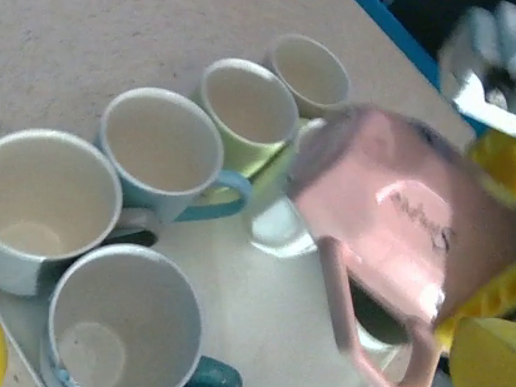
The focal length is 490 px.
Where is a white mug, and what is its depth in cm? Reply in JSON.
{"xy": [41, 188], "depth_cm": 30.1}
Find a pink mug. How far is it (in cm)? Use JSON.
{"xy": [403, 218], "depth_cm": 20.8}
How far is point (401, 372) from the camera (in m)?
0.42
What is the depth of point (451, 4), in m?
0.72
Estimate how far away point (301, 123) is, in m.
0.40
